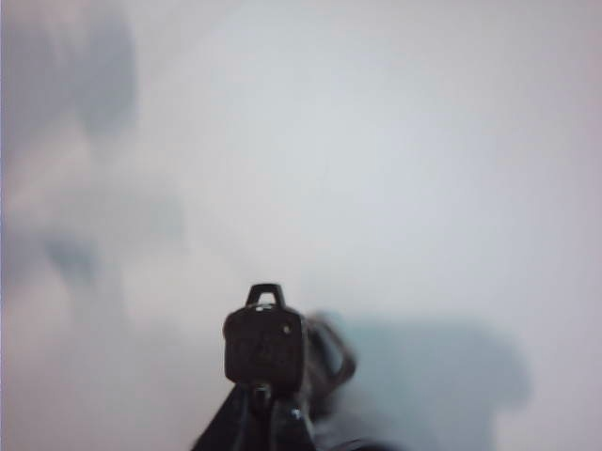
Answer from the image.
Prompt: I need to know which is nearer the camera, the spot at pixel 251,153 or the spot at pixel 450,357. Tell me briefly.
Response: The spot at pixel 450,357 is nearer.

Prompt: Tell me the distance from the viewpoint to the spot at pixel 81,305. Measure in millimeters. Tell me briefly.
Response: The spot at pixel 81,305 sits about 187 mm away.

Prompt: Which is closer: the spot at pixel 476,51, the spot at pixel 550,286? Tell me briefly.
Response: The spot at pixel 550,286 sits closer.

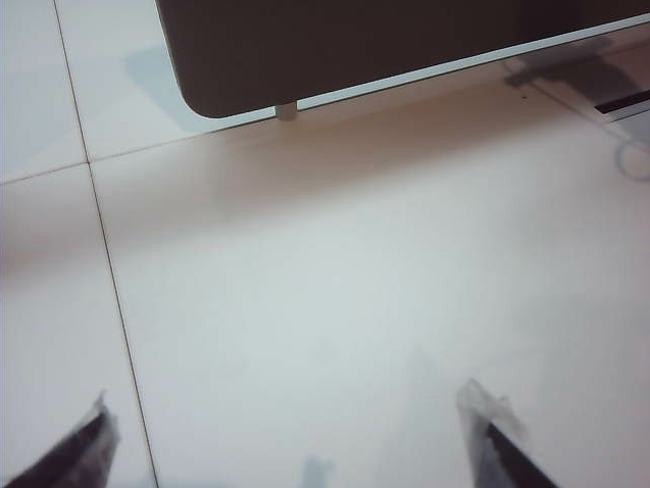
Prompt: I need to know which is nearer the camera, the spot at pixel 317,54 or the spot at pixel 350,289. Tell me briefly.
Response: The spot at pixel 350,289 is nearer.

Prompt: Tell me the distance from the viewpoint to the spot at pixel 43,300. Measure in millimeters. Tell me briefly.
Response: The spot at pixel 43,300 sits about 351 mm away.

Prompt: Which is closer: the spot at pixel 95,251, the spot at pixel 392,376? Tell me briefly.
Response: The spot at pixel 392,376 sits closer.

